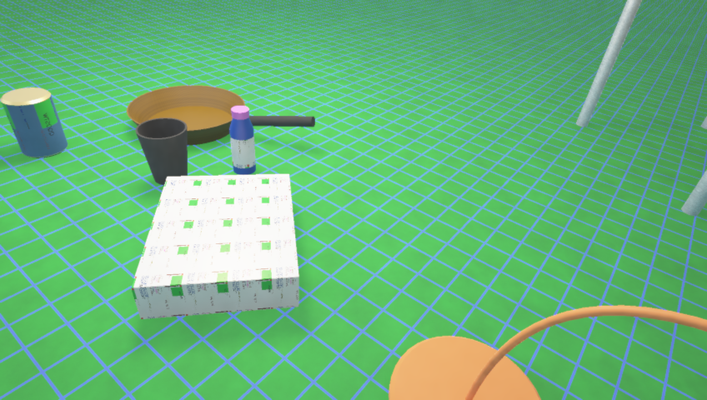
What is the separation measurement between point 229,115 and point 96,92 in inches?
13.77

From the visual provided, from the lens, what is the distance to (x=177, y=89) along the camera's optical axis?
1.005 m

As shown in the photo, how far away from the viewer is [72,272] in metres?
0.577

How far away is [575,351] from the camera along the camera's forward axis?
538mm

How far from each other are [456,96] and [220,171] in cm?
72.9

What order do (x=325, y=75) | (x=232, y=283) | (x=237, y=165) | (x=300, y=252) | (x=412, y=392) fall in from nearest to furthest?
(x=412, y=392)
(x=232, y=283)
(x=300, y=252)
(x=237, y=165)
(x=325, y=75)

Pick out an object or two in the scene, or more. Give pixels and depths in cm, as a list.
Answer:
- pan (202,111): 100.1 cm
- cup (166,149): 70.8 cm
- bottle (242,142): 76.3 cm
- can (34,122): 75.3 cm

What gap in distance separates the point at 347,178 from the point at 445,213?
0.198 m

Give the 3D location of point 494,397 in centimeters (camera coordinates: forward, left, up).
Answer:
(45.9, -15.1, -21.2)

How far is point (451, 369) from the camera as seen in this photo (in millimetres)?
482

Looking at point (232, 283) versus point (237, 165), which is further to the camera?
point (237, 165)

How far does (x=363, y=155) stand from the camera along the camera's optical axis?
2.958ft

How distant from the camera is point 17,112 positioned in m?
0.735

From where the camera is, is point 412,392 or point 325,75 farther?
point 325,75

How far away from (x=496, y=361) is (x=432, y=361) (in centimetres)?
10.3

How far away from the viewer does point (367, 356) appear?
0.508 meters

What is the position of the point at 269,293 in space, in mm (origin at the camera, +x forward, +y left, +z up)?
(536, 105, -117)

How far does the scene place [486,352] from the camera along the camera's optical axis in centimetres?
50.5
